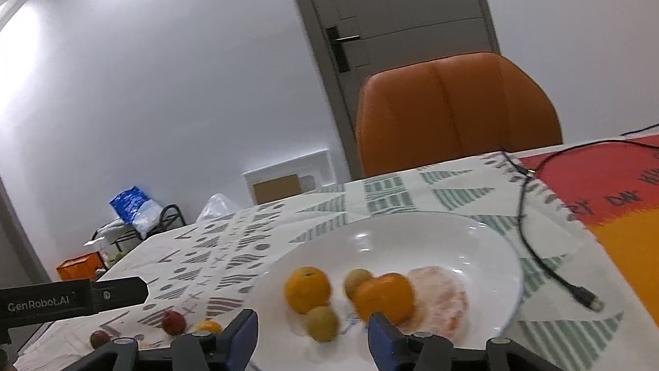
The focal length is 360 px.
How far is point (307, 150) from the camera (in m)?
1.816
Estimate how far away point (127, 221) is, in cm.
189.0
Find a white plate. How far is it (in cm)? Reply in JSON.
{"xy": [339, 369], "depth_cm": 23.3}
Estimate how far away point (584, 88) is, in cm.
85.4
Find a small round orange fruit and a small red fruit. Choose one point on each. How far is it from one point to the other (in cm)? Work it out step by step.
Small round orange fruit: pixel (307, 287), depth ≈ 28.6 cm
Small red fruit: pixel (174, 323), depth ≈ 33.7 cm
Gap across the image ≈ 14.4 cm
Depth gap = 33.7 - 28.6 = 5.1 cm
Total distance = sqrt(gap across the image^2 + depth gap^2) = sqrt(14.4^2 + 5.1^2) = 15.3 cm
